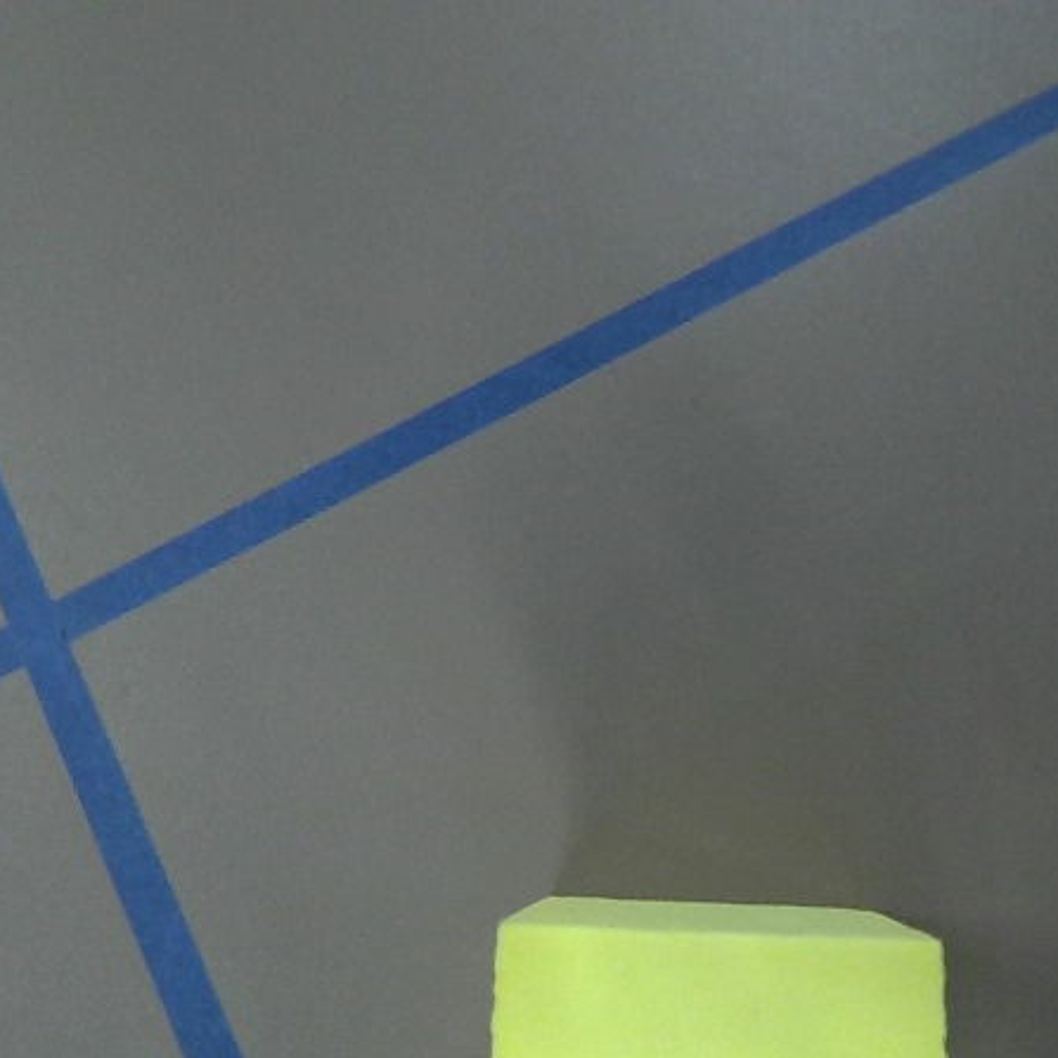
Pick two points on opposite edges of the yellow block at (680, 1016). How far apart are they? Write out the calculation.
Actual size ≈ 6.1 cm
Edges: (495, 1016), (943, 1016)
Size in the image = 943 - 495 = 448 px
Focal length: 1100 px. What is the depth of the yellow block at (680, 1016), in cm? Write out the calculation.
Distance = focal length · actual size / size in the image = 1100 · 6.1 / 448 = 15.0 cm
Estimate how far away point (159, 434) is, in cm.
24.3
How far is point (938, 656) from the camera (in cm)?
22.6
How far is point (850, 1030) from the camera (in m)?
0.15
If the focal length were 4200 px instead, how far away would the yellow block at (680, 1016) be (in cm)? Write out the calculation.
Distance = focal length · actual size / size in the image = 4200 · 6.1 / 448 = 57.2 cm
